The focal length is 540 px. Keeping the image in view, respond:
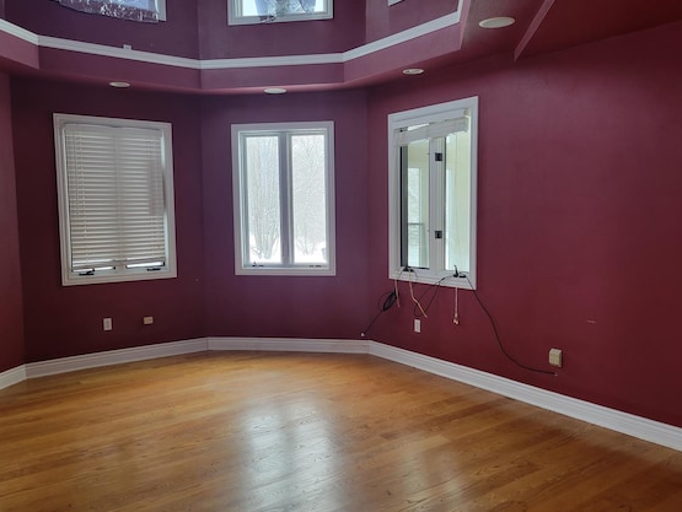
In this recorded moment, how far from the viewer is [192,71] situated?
15.4 ft

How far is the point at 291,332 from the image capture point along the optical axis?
5208 mm

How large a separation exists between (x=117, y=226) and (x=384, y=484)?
3360mm

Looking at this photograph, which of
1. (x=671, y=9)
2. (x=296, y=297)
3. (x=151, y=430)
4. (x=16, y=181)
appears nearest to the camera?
(x=671, y=9)

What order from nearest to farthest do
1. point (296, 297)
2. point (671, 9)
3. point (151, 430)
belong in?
point (671, 9)
point (151, 430)
point (296, 297)

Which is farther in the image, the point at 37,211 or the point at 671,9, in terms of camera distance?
the point at 37,211

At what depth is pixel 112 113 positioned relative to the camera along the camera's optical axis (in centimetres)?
470

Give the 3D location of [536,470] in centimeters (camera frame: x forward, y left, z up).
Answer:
(281, -102, -112)

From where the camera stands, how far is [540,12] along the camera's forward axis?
9.46 feet

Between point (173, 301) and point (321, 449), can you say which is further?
point (173, 301)

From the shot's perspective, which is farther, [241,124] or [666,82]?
[241,124]

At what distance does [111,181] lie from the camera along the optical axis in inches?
187

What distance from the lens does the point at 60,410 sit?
3742 millimetres

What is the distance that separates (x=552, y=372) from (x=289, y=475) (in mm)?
1950

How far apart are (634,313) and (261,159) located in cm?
341

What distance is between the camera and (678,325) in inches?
118

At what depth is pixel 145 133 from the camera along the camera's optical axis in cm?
487

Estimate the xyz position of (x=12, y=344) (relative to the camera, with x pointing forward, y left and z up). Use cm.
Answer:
(437, 266, -72)

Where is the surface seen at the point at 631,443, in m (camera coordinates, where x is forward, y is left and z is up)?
(3.12, -1.68, -1.09)

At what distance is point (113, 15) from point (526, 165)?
11.7ft

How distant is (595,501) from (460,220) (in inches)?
89.1

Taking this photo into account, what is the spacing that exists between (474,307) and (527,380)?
0.66 meters

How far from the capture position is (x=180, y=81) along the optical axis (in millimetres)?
4633
